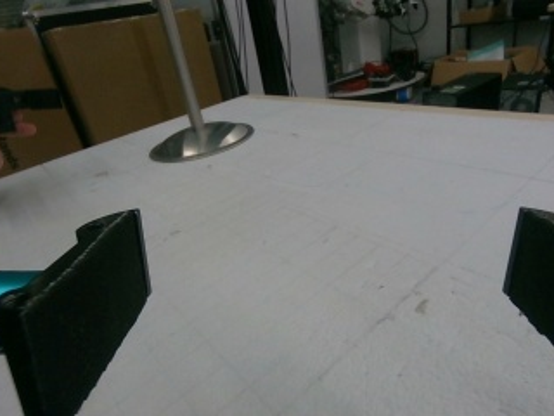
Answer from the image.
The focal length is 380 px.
Question: In this picture, how far from the camera is the stand at 201,139?
Answer: Roughly 51.0 cm.

Question: Tell me the distance from the viewpoint to the spot at pixel 428,134.
Answer: Roughly 39.7 cm.

Question: Can you measure the stand at 201,139 to the spot at pixel 338,351?
Answer: Roughly 39.4 cm.

Question: How far away does the spot at pixel 94,103 sit from the point where this was shot?
Answer: Roughly 177.4 cm.

Question: Let me know how far beyond the spot at pixel 206,158 the spot at pixel 16,33 sits along the viewing direction.
Answer: Roughly 115.6 cm.

